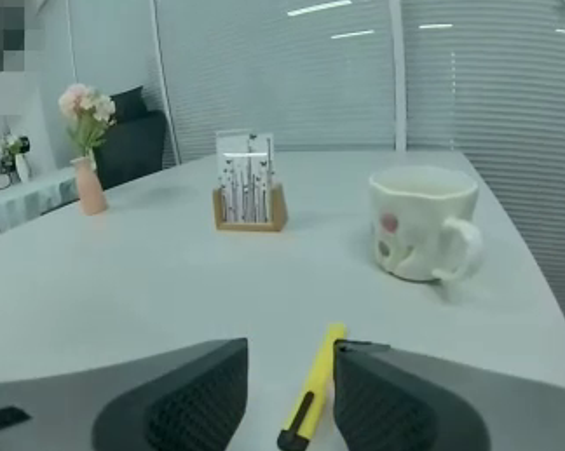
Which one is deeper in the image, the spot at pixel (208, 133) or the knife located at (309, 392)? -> The spot at pixel (208, 133)
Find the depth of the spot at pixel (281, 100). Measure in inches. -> About 37.3 inches
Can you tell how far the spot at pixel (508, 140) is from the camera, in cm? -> About 63.9 centimetres
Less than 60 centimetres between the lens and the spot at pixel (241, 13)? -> No
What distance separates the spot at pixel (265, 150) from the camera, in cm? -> About 35.6 centimetres
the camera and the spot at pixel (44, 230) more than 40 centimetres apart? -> Yes
